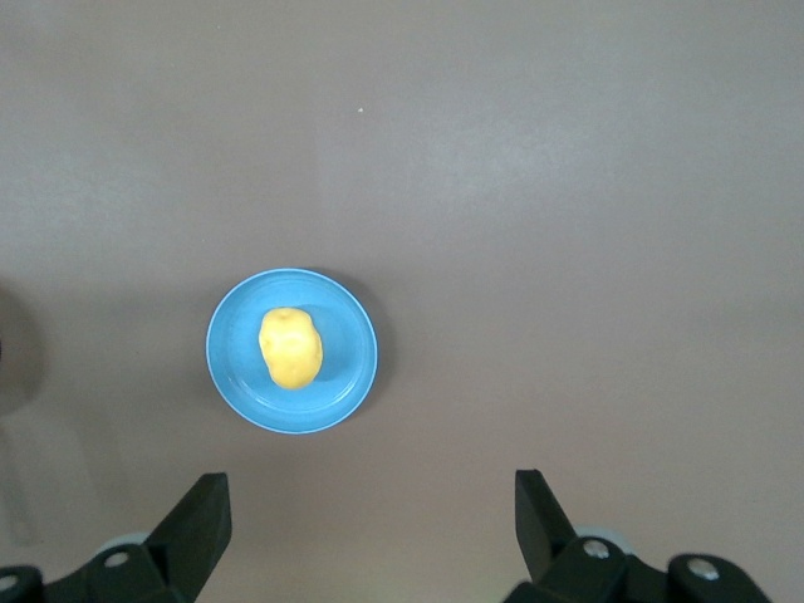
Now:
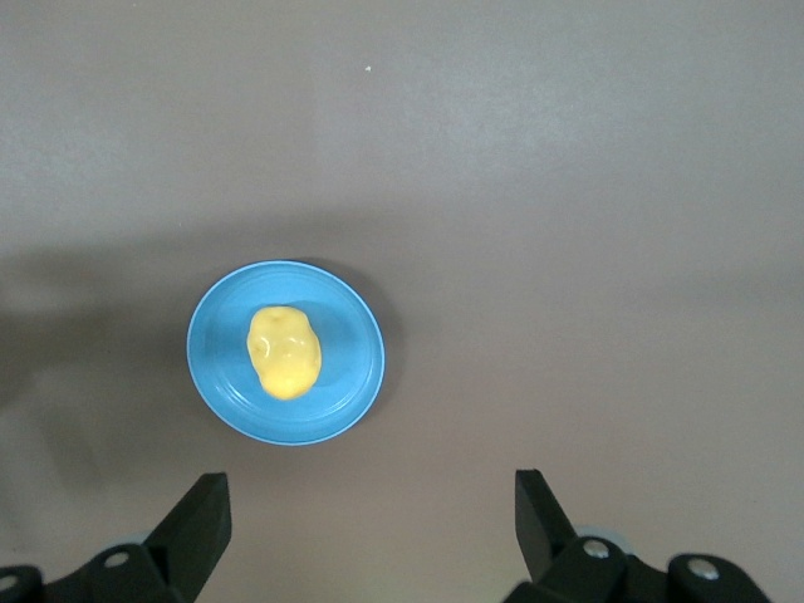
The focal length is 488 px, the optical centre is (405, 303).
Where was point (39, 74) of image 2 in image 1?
[94, 119]
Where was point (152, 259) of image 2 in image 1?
[178, 269]
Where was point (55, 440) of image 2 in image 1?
[86, 432]
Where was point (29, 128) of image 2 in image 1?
[82, 162]
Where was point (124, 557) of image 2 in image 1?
on the gripper
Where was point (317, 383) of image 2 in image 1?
[318, 376]
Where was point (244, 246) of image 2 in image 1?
[257, 258]
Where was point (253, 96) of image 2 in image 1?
[266, 133]
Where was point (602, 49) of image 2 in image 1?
[552, 92]
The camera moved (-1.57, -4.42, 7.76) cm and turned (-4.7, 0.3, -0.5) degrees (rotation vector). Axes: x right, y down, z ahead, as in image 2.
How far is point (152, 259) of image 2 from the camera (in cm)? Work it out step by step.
In image 1: (178, 269)
Lens distortion: small
Without the rotation = (178, 269) rotated by (4.7, -0.3, 0.5) degrees = (173, 226)
Disparity in y = 226 - 259 = -33 px
Pixels from centre = 226 - 303 = -77 px
Depth = (focal length · move down - pixels from centre · move ahead) / disparity = (488 · (-4.42) - (-77) · 7.76) / (-33) = (-2156.96 - (-597.52)) / (-33) = -1559.44 / (-33) = 47.3 cm
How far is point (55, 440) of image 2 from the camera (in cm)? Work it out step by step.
In image 1: (86, 432)
Lens distortion: small
Without the rotation = (86, 432) rotated by (4.7, -0.3, 0.5) degrees = (87, 388)
Disparity in y = 388 - 440 = -52 px
Pixels from centre = 388 - 303 = 85 px
Depth = (focal length · move down - pixels from centre · move ahead) / disparity = (488 · (-4.42) - 85 · 7.76) / (-52) = (-2156.96 - 659.6) / (-52) = -2816.56 / (-52) = 54.2 cm
